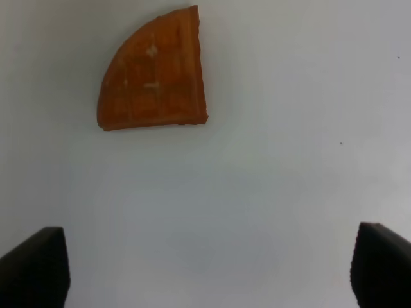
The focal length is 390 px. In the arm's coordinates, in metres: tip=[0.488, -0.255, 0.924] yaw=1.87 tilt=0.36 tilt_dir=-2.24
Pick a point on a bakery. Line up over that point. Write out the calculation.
Bakery: at (153, 74)
Spot straight below the gripper: (260, 171)
Error right in the picture ≈ -0.076 m
Error up in the picture ≈ 0.075 m
Picture right, in the arm's axes = (cos(yaw), sin(yaw)) = (cos(1.87), sin(1.87)) = (-0.295, 0.956)
Picture up, in the arm's axes = (-sin(yaw), cos(yaw)) = (-0.956, -0.295)
Move = error right * picture right + error up * picture up = -0.076 * (-0.295, 0.956) + 0.075 * (-0.956, -0.295) = (-0.049, -0.095) m
Goal = tip + move = (0.488, -0.255) + (-0.049, -0.095) = (0.439, -0.350) m
Distance to move = sqrt((-0.049)^2 + (-0.095)^2) = 0.107 m
Lined up already (within 0.02 m)? 0.107 >= 0.02, so no
